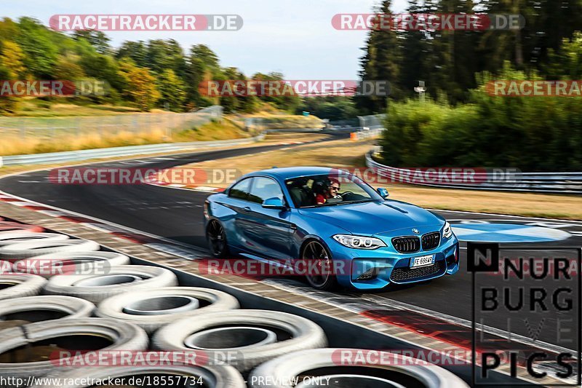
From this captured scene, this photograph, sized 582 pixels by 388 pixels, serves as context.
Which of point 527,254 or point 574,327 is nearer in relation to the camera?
point 574,327

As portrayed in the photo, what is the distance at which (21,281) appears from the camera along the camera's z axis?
24.6 feet

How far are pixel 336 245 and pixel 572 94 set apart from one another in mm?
21249

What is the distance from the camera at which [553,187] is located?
24.1m

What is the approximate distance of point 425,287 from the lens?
318 inches

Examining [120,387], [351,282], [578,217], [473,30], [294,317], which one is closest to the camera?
[120,387]

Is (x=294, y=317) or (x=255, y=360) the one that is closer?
(x=255, y=360)

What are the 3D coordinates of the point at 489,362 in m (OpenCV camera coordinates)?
(1.37, 1.16, 4.58)

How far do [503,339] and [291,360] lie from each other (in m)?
2.08

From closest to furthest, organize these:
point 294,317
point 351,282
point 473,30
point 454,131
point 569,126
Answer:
point 294,317 → point 351,282 → point 569,126 → point 454,131 → point 473,30

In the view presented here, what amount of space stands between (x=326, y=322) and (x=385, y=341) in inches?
29.2

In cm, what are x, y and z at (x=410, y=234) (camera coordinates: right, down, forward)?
(140, 48, 771)

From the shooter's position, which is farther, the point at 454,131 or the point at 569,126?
the point at 454,131

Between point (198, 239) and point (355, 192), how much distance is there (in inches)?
166

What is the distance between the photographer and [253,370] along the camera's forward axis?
15.2 feet

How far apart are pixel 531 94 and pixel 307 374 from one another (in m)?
24.6

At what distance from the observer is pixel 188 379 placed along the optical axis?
444 centimetres

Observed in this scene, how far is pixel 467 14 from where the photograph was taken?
77.0 meters

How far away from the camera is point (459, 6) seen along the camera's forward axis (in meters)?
79.1

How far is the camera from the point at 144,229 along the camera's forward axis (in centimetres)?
1342

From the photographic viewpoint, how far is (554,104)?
2609cm

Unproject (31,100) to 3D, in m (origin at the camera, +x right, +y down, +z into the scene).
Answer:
(-31.11, -11.17, 79.31)

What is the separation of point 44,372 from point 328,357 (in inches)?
77.2
